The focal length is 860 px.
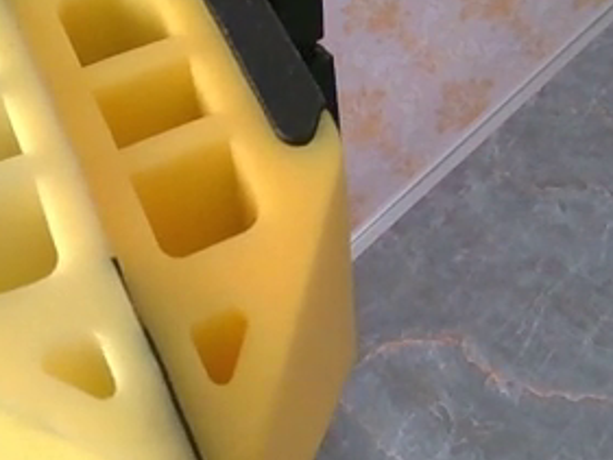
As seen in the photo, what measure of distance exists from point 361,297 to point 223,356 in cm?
55.2

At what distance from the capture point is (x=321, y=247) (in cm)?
7.8

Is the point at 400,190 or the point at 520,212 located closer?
the point at 520,212

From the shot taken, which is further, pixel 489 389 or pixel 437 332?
pixel 437 332

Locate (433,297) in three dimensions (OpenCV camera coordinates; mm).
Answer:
(81, 44, 568)

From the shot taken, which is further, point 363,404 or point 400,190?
point 400,190

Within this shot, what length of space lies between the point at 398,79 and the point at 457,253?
0.627 ft

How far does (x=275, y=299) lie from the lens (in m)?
0.074

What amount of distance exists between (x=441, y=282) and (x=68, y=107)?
1.655 feet

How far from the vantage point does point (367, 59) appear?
0.695 m

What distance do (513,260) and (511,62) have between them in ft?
0.809

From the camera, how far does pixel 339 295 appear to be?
0.274 feet

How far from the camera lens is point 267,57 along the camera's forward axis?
3.42 inches

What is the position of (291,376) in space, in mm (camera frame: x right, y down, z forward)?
(-1, 13, 74)

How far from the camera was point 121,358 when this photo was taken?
67 millimetres

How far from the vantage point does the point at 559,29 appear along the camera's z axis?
72.0 cm

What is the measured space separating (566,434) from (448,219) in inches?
8.02

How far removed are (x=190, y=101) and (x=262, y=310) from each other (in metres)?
0.025

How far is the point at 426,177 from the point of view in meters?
0.688

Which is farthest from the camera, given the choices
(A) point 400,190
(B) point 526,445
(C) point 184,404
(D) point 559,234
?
(A) point 400,190

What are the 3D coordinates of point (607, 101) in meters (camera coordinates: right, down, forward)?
(0.190, -0.082, 0.569)

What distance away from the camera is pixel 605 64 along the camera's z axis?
1.951ft

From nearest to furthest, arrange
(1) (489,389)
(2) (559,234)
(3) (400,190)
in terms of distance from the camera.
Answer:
(1) (489,389) → (2) (559,234) → (3) (400,190)
